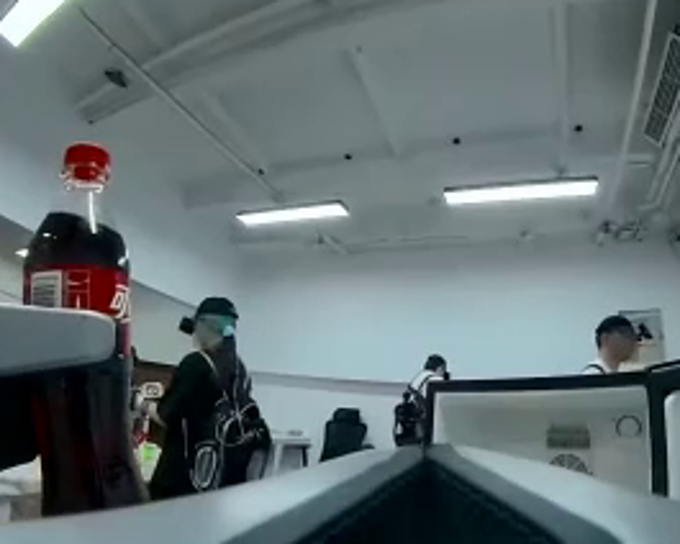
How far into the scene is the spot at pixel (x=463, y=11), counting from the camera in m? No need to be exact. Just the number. 2.0
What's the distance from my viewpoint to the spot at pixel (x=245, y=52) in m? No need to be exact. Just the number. 2.7
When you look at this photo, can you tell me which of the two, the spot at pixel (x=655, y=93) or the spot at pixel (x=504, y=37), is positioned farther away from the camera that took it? spot at pixel (x=504, y=37)
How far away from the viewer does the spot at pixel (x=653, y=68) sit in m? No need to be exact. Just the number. 2.0
